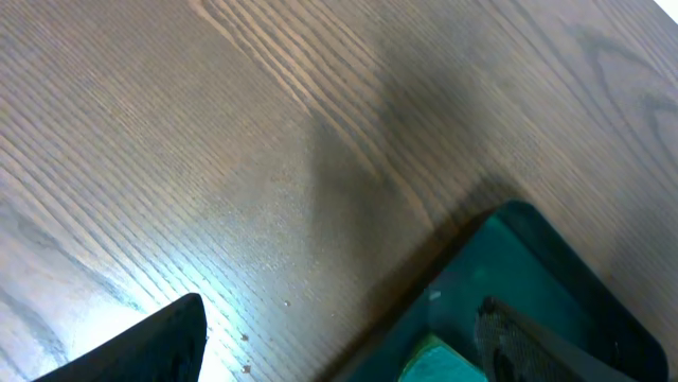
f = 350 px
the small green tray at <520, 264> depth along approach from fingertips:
0.16 meters
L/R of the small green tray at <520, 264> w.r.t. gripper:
Right
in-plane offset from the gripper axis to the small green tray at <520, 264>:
Right 0.15 meters; down 0.11 meters
